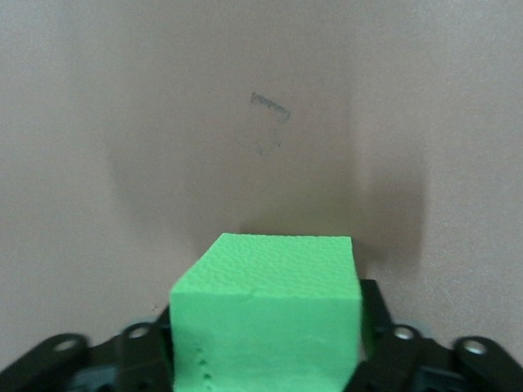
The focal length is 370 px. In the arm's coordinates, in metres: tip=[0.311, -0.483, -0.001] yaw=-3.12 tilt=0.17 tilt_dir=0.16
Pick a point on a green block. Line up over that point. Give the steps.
Green block: at (267, 312)
Spot straight below the gripper: (281, 308)
Gap right in the picture ≈ 0.010 m, after correcting for the viewing angle (in raw pixels, the point is left of the landing spot)
Gap up in the picture ≈ 0.027 m
Picture right, in the arm's axes = (cos(yaw), sin(yaw)) = (cos(-3.12), sin(-3.12)) = (-1.000, -0.022)
Picture up, in the arm's axes = (-sin(yaw), cos(yaw)) = (0.022, -1.000)
Move = gap right × picture right + gap up × picture up = 0.010 × (-1.000, -0.022) + 0.027 × (0.022, -1.000) = (-0.009, -0.027) m
Goal = tip + move = (0.311, -0.483) + (-0.009, -0.027) = (0.302, -0.510) m
Length of the move = √((-0.009)² + (-0.027)²) = 0.028 m
Lined up before moving (within 0.02 m)? 0.028 ≥ 0.02, so no
